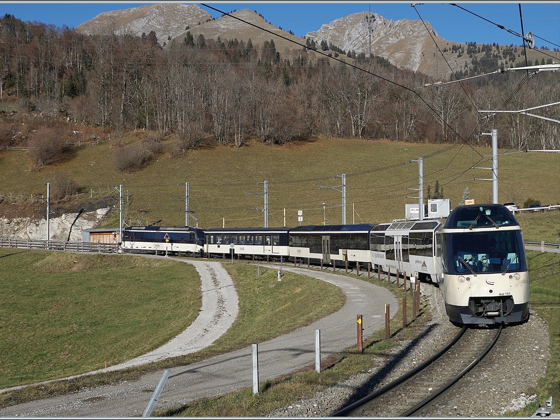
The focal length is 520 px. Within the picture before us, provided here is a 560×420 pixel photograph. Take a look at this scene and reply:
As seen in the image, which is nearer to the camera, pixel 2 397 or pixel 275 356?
pixel 2 397

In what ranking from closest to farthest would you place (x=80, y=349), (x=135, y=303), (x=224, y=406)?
(x=224, y=406)
(x=80, y=349)
(x=135, y=303)

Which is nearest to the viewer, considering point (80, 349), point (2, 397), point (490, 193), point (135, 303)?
point (2, 397)

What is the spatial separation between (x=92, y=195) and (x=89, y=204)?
2769 mm

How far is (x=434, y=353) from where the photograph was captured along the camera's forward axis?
13.6 metres

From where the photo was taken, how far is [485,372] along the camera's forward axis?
11.7 meters

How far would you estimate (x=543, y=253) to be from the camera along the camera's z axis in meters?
32.1

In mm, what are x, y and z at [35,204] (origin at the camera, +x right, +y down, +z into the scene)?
(-36638, -816, 77569)

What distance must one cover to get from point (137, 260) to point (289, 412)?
4644 cm

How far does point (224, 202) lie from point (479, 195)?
36.0 meters

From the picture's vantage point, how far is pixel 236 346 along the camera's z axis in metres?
17.0

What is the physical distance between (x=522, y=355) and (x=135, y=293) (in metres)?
30.3

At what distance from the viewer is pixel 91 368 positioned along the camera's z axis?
63.0 ft

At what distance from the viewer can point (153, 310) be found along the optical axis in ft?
106

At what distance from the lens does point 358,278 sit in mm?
32954

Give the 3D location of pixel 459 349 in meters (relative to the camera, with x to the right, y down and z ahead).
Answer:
(4.82, 3.75, 13.95)

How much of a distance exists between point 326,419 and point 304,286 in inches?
906

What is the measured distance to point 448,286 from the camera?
14406 mm

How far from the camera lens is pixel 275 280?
36.8 m

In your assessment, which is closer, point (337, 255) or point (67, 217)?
point (337, 255)

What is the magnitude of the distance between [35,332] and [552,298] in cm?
2568

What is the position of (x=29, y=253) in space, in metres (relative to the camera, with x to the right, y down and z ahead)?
(-28.50, 4.94, 58.85)

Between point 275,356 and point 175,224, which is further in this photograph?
point 175,224
